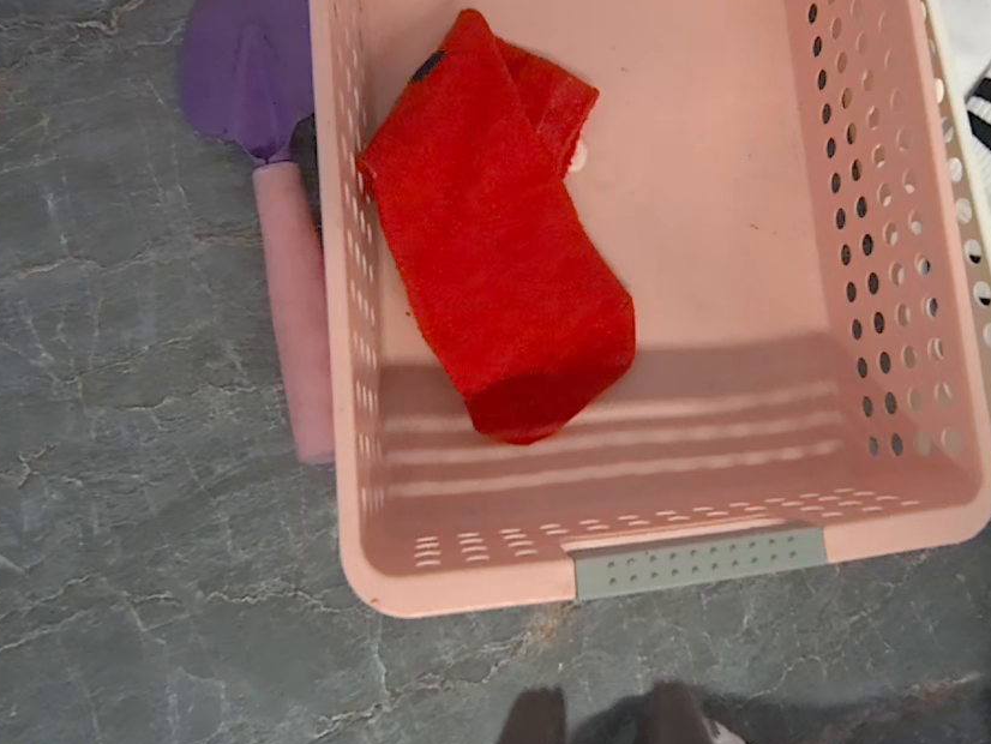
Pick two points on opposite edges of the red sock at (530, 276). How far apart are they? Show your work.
Real span ≈ 14.6 cm
Edge pixels: (445, 38), (579, 411)
Span in pixels = √((579 - 445)² + (411 - 38)²) = 396 px
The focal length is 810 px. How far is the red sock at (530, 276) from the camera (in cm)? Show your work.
Depth = focal length × real span / span in pixels = 810 × 14.6 / 396 = 29.9 cm
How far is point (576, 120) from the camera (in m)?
0.340
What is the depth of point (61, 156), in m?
0.310
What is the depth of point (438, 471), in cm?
31.3
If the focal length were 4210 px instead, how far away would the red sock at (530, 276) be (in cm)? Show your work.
Depth = focal length × real span / span in pixels = 4210 × 14.6 / 396 = 155.2 cm
